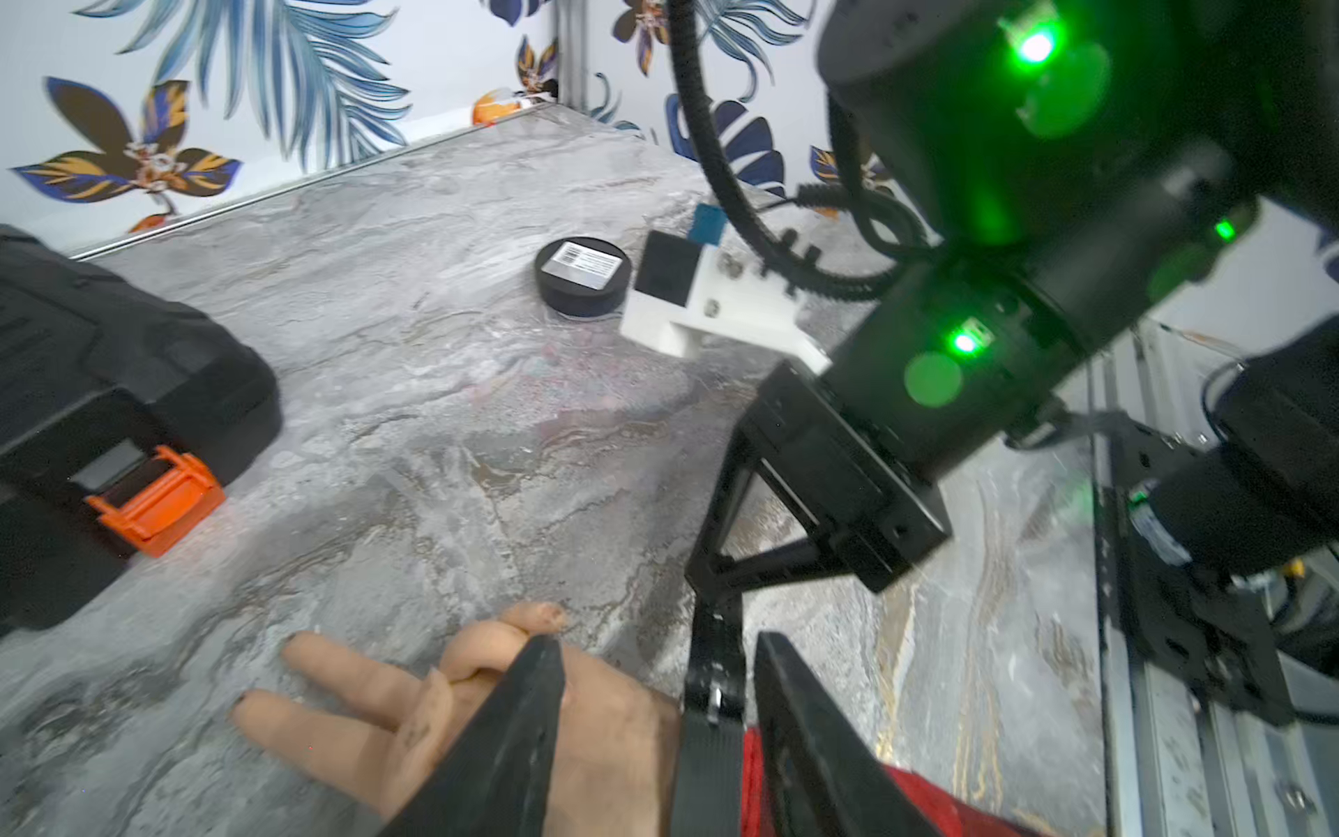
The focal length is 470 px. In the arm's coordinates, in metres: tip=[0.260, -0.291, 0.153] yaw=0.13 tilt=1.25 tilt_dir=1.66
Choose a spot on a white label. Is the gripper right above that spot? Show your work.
White label: at (583, 266)
Where the gripper would land: (625, 749)
Gap right in the image ≈ -0.049 m
Gap up in the image ≈ 0.319 m
Image right, in the arm's axes = (cos(yaw), sin(yaw)) = (cos(0.13), sin(0.13)) = (0.992, 0.130)
Image up, in the arm's axes = (-sin(yaw), cos(yaw)) = (-0.130, 0.992)
Move = gap right × image right + gap up × image up = -0.049 × (0.992, 0.130) + 0.319 × (-0.130, 0.992) = (-0.090, 0.310) m
Goal = tip + move = (0.260, -0.291) + (-0.090, 0.310) = (0.170, 0.019) m
Distance to move = √((-0.090)² + 0.310²) = 0.323 m
Lined up (within 0.02 m)? 0.323 ≥ 0.02, so no
